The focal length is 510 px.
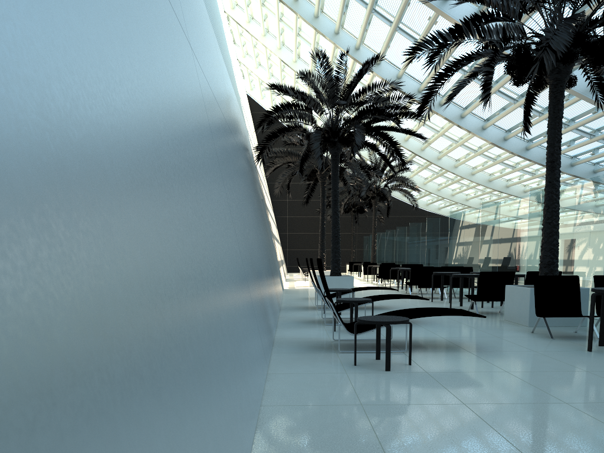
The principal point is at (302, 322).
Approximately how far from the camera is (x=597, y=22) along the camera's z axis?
8403mm

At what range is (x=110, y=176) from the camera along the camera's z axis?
5.24 feet

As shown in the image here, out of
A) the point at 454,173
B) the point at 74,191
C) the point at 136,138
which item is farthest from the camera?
the point at 454,173

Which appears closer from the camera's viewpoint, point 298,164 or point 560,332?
point 560,332

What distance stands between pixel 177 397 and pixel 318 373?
347 centimetres

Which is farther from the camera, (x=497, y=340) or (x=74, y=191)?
(x=497, y=340)

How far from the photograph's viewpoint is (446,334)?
25.5 ft

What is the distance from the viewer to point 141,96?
2298mm

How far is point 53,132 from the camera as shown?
1.24 metres

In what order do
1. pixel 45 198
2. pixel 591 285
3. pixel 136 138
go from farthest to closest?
pixel 591 285, pixel 136 138, pixel 45 198

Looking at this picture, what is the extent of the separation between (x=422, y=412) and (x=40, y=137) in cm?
330

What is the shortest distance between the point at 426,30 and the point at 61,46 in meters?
16.8

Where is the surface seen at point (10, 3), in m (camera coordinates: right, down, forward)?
(-0.66, -0.72, 1.16)

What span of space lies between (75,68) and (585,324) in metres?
8.97

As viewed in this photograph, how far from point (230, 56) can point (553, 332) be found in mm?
15048

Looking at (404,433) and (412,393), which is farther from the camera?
(412,393)

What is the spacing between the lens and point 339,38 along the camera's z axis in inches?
765

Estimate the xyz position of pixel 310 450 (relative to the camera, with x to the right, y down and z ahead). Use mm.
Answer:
(52, 781, 3120)

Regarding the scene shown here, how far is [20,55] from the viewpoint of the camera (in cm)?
115

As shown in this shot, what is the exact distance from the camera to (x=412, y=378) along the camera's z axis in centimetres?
496

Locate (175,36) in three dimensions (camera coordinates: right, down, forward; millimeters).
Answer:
(-982, -2214, 3990)

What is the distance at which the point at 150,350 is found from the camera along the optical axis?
5.26 feet

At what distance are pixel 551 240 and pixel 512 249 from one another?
14.7 ft
